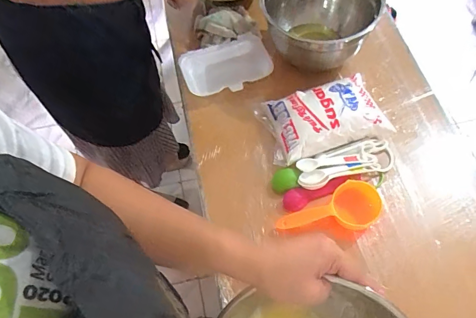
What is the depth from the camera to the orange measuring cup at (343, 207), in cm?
58.4
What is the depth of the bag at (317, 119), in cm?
63.5
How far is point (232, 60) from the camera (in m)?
0.693
